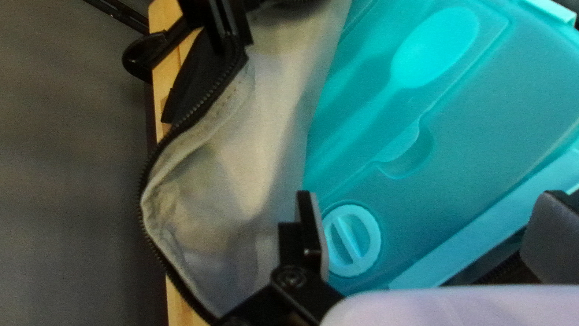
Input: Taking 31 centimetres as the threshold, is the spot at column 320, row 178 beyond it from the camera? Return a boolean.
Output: false
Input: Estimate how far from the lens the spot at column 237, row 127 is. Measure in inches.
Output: ~7.4 inches
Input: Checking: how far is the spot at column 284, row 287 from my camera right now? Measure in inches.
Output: ~4.0 inches
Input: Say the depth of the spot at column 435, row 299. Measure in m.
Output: ~0.079 metres
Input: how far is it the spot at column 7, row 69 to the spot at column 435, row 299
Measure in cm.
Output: ~63.9 centimetres
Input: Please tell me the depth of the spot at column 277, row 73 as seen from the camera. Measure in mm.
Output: ~201 millimetres
